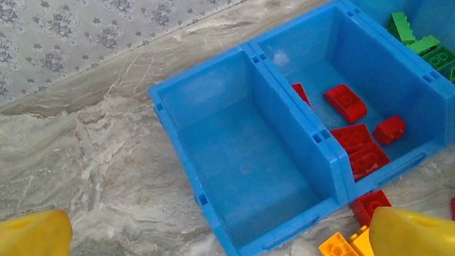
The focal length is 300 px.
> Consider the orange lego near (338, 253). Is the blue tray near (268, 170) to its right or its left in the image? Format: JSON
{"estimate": "left"}
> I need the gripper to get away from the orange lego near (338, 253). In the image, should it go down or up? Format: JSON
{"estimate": "up"}
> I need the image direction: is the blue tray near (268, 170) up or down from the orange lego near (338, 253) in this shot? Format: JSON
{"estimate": "up"}
